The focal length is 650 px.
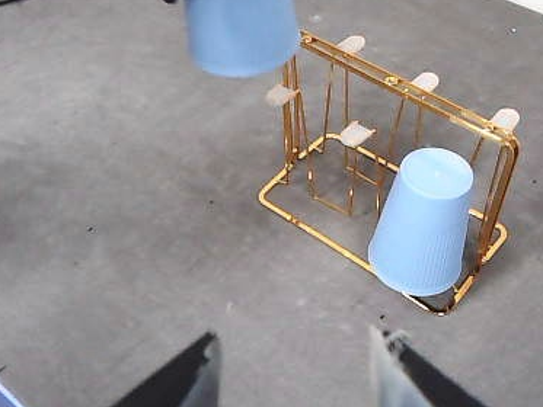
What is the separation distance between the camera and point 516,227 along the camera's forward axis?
0.631 m

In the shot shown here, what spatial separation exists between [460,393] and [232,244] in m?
0.536

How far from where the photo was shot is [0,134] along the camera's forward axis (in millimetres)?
742

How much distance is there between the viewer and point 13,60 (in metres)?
0.824

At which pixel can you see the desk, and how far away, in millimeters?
[50, 196], 681 millimeters

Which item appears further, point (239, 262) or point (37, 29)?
point (37, 29)

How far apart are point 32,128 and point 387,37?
43.9 cm

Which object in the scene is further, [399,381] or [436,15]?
[436,15]

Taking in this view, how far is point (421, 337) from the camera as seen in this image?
0.560 meters

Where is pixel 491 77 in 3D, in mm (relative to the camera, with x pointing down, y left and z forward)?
(-150, -262, 775)

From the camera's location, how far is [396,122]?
2.404 feet

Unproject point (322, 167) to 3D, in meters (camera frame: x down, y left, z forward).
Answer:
(-0.038, -0.054, 0.695)

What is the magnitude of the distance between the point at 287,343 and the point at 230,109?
0.308 m

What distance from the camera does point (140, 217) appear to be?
2.164 ft

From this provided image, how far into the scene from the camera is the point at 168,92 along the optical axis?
781mm

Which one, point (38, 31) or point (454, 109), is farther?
point (38, 31)

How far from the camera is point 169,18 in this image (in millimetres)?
873

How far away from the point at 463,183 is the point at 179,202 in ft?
0.996

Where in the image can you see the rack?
(386,173)
